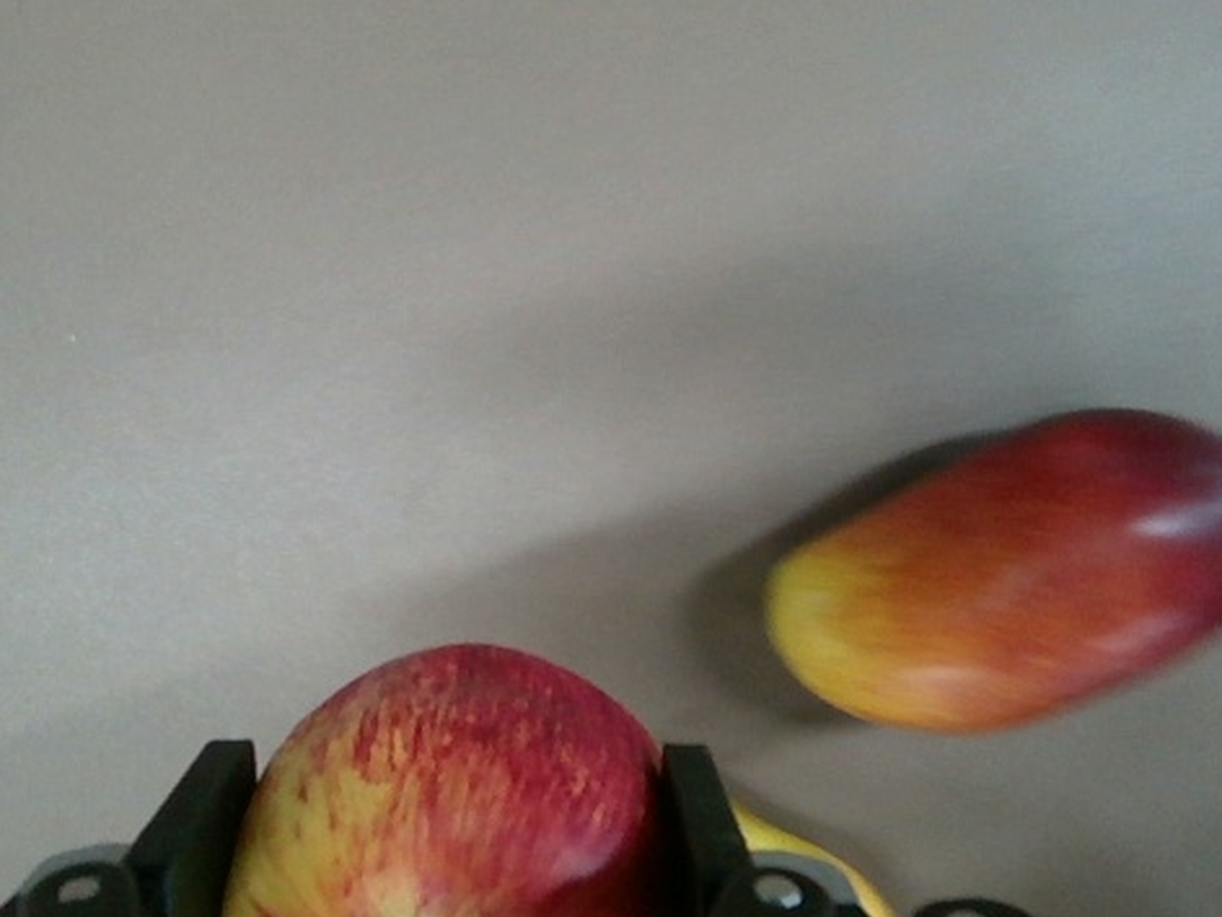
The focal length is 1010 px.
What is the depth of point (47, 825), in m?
0.288
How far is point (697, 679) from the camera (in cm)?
28.1
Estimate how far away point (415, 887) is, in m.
0.124
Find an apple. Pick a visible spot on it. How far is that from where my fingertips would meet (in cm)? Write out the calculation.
Where the fingertips would meet: pixel (455, 820), depth ≈ 16.4 cm
Apple: pixel (441, 845), depth ≈ 12.5 cm
Ahead = object depth − fingertip depth = 12.5 − 16.4 = -3.9 cm
Right of the fingertips ≈ 0.1 cm
Down from the fingertips ≈ -1.2 cm
Total distance = √(ahead² + right² + down²) = √((-3.9)² + 0.1² + (-1.2)²) = 4.1 cm
